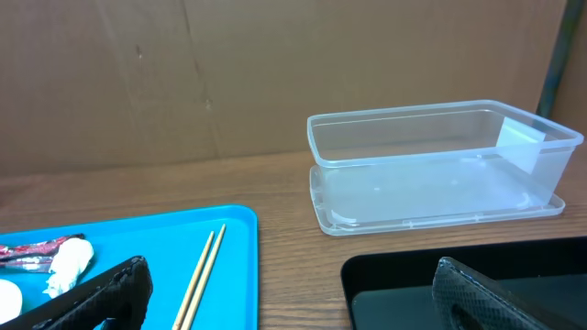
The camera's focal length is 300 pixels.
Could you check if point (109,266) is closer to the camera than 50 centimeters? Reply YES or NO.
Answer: YES
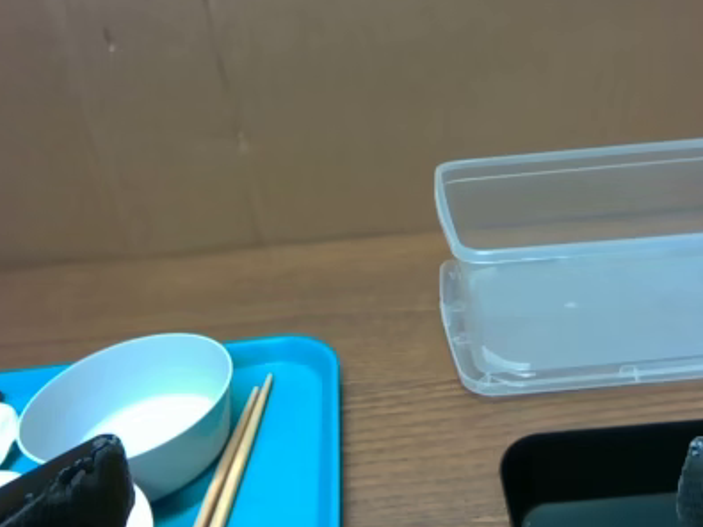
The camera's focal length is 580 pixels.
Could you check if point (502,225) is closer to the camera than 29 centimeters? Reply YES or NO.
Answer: NO
